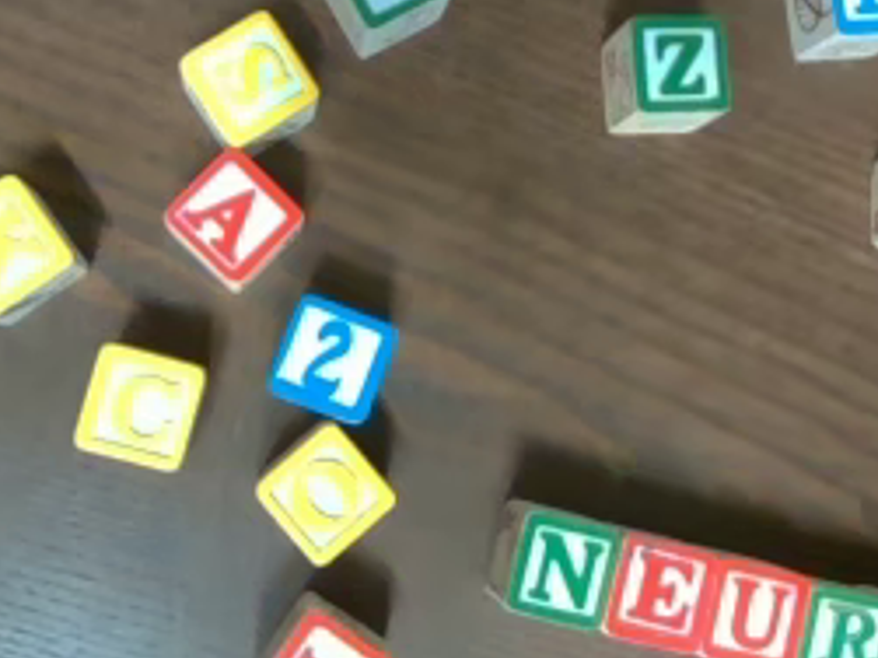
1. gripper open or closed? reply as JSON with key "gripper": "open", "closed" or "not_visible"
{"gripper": "not_visible"}
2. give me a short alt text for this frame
Alphabet blocks scattered on dark wood-grain surface
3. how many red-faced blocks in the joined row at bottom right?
Two
4. Give me the width of the cube near (229, 215), please. A rough figure will do.
approx. 3cm
